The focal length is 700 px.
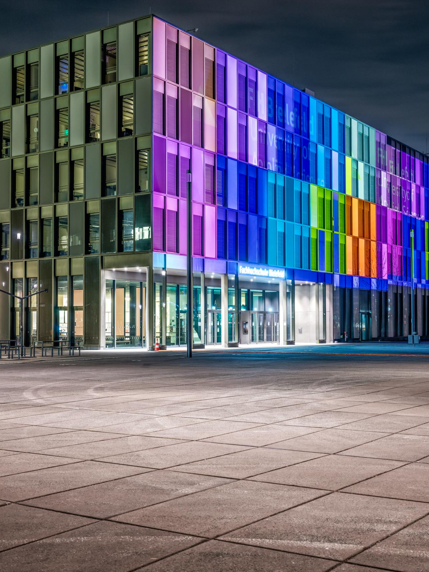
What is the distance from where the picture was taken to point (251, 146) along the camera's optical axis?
5088 centimetres

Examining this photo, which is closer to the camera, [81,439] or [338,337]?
[81,439]

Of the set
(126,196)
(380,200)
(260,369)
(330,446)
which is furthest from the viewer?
(380,200)

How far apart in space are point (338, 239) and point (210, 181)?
18414mm

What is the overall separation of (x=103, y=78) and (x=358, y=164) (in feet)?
93.7

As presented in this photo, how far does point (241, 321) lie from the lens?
175 feet

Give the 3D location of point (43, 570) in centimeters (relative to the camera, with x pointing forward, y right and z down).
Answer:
(448, -109, 181)

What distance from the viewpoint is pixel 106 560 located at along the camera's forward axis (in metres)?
4.66

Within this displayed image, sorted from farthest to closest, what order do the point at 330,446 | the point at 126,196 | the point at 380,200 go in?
the point at 380,200 > the point at 126,196 > the point at 330,446

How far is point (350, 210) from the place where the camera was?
6327cm

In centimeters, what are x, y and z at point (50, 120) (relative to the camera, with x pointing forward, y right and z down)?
(4736, -1103, -1117)

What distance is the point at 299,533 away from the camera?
5245 millimetres

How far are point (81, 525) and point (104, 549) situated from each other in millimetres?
649

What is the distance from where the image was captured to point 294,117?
2184 inches

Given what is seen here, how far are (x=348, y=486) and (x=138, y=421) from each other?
17.0 feet

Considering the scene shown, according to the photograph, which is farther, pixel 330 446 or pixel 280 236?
pixel 280 236

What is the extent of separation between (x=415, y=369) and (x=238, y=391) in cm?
1006

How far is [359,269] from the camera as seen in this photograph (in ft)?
212

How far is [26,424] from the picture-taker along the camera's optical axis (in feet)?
36.4

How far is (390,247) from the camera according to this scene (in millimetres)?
71112

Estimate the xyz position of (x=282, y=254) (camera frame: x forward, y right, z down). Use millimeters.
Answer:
(53872, 5236, -2410)

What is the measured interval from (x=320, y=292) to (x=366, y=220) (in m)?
11.3

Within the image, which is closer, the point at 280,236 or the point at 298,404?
the point at 298,404
